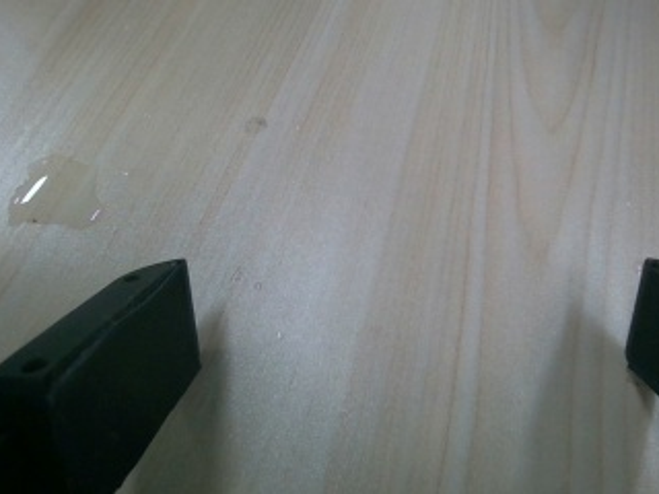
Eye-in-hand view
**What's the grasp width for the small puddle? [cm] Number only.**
2.1

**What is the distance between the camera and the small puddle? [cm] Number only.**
11.4

